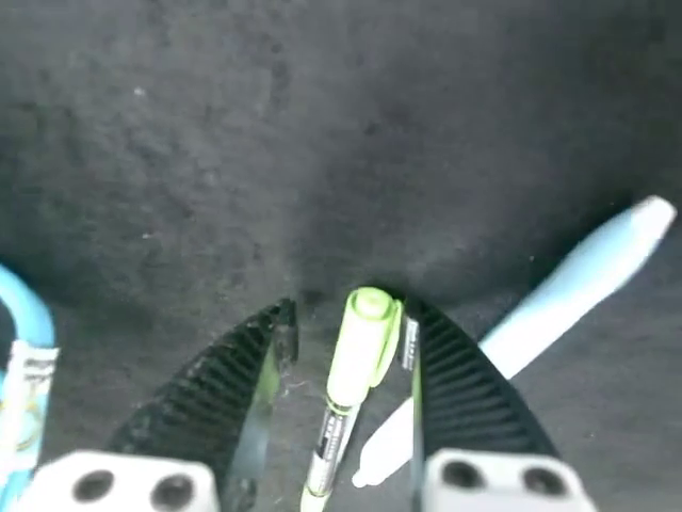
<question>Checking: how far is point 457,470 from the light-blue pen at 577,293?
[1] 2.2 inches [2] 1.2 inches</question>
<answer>[1]</answer>
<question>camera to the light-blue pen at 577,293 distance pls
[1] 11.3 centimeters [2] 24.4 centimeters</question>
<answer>[1]</answer>
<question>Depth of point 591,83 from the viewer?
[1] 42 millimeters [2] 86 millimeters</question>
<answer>[2]</answer>
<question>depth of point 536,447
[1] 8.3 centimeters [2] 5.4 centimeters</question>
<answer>[1]</answer>
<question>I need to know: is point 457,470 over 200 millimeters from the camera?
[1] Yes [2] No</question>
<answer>[2]</answer>
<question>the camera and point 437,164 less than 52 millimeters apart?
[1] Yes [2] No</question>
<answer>[2]</answer>
